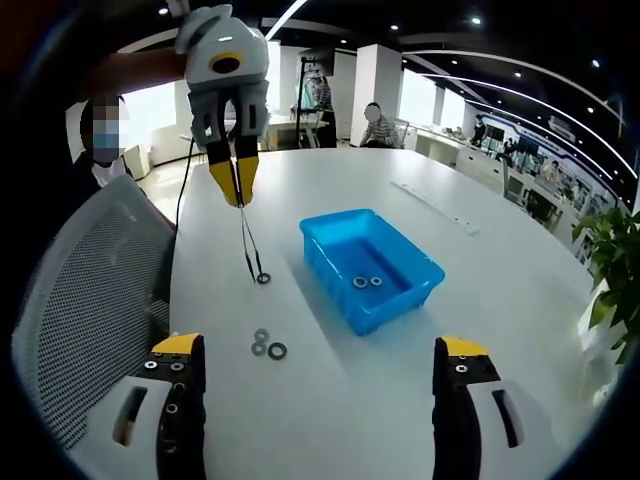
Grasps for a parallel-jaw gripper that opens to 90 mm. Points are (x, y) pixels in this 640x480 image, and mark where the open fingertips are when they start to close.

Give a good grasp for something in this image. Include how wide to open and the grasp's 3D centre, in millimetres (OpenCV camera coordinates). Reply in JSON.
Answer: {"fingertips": [[396, 292], [416, 322]], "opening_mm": 45, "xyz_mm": [94, 68, 214]}

